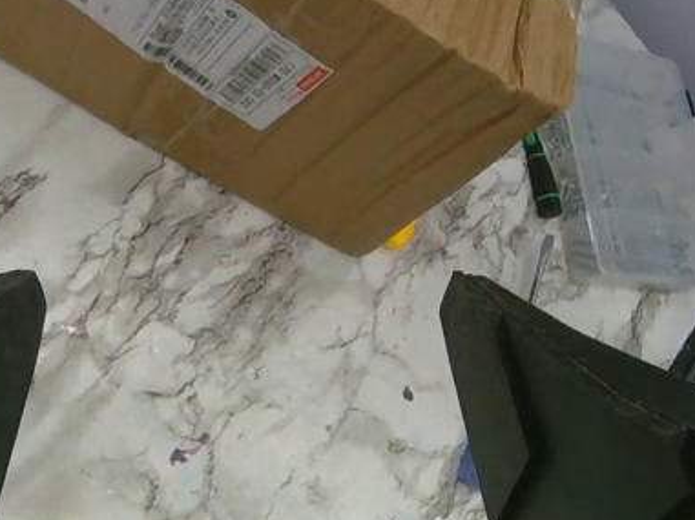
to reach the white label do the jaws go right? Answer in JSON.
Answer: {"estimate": false}
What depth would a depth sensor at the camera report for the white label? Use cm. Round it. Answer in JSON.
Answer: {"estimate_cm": 32}
